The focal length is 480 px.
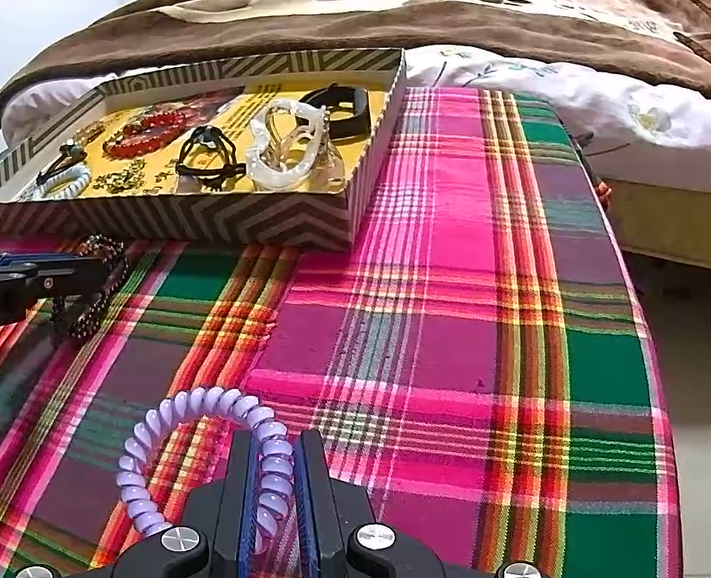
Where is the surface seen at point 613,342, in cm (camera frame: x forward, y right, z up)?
(18.5, 11.4, -2.0)

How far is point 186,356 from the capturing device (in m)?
0.20

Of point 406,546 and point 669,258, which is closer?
point 406,546

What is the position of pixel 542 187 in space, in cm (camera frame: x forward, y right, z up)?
(26.8, 11.4, 6.2)

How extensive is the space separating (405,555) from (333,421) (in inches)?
3.88

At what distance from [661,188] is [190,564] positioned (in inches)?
27.08

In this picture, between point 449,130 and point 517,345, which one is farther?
point 449,130

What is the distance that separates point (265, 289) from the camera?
22.3 cm

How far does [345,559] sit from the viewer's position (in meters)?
0.07

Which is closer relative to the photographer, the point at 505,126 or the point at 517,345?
the point at 517,345

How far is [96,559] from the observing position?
0.13 m

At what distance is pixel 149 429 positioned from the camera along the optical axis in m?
0.12

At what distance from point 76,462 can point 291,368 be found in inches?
3.89

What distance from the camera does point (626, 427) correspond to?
0.512 ft

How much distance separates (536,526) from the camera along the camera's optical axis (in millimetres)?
135

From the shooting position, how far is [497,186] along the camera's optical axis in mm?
270

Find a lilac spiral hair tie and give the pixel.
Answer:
(190,407)

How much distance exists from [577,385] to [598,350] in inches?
0.86

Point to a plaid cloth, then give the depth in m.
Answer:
[429, 310], 0.206 m
